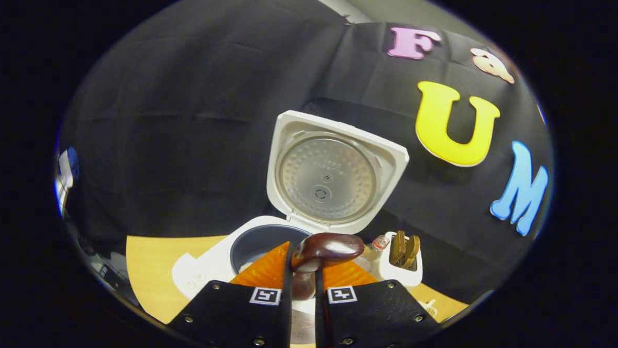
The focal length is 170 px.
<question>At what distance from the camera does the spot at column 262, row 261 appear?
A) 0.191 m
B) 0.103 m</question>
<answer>B) 0.103 m</answer>
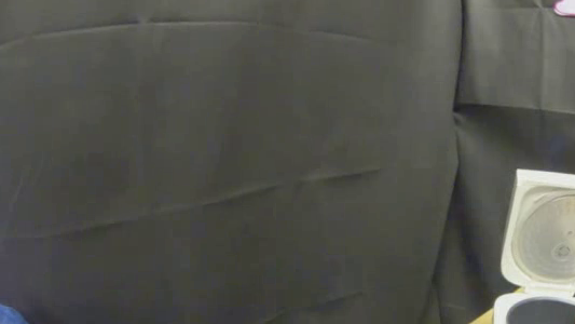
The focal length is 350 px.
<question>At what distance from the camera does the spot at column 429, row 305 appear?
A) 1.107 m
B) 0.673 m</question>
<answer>A) 1.107 m</answer>
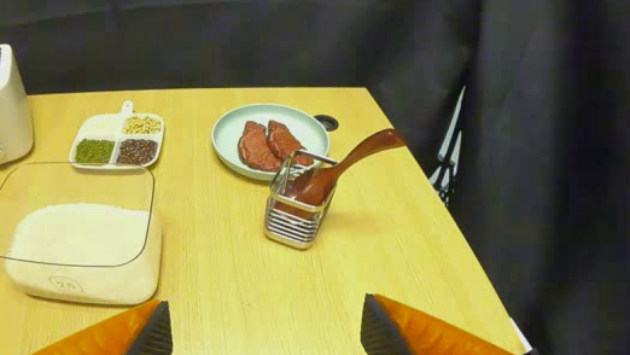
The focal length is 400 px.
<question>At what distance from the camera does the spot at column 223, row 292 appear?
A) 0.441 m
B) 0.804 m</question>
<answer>A) 0.441 m</answer>
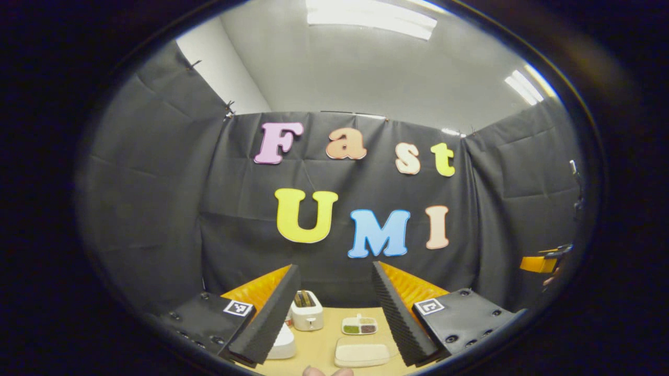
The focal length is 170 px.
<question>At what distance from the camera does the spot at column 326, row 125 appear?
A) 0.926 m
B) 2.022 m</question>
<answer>A) 0.926 m</answer>
